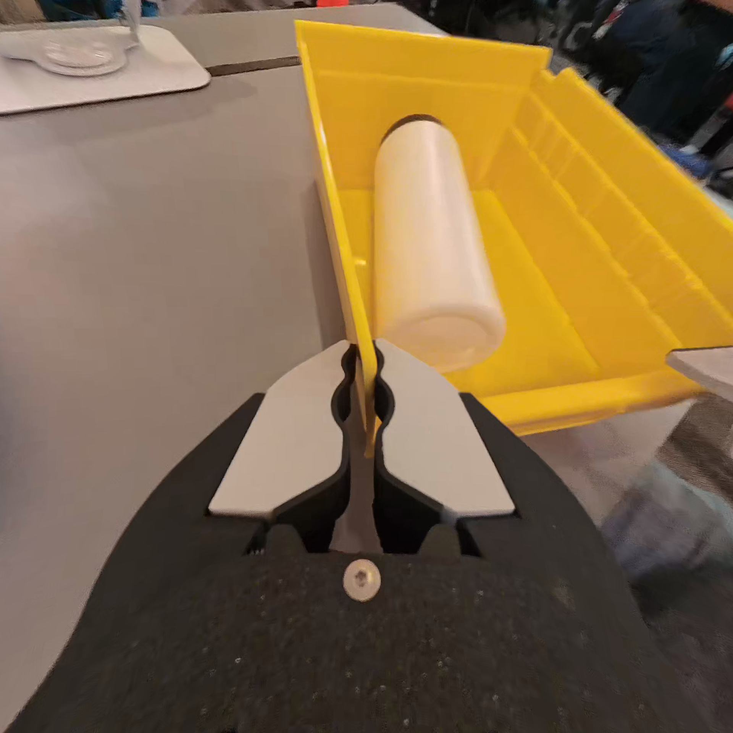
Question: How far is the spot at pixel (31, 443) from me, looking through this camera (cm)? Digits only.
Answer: 16.4

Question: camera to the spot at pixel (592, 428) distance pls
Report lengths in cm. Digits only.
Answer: 21.2

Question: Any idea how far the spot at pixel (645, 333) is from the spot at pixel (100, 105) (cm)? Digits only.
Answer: 52.3

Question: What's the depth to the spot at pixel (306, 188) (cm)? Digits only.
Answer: 29.4

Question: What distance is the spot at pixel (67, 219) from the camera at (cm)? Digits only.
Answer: 23.8

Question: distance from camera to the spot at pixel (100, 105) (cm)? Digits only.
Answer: 31.2

